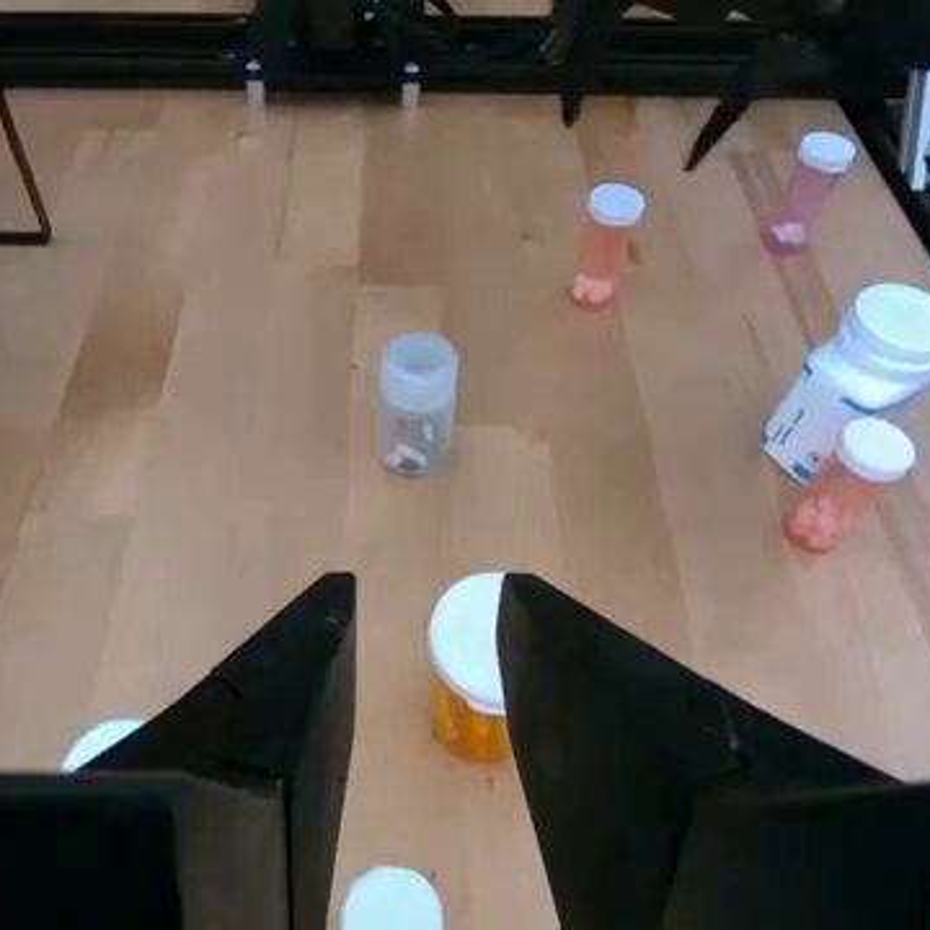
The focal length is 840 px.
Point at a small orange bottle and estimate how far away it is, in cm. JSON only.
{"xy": [871, 461], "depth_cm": 31.2}
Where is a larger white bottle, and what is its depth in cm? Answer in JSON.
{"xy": [882, 357], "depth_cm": 32.5}
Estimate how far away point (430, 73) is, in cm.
57.6
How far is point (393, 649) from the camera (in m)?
0.333
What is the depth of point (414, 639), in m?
0.336
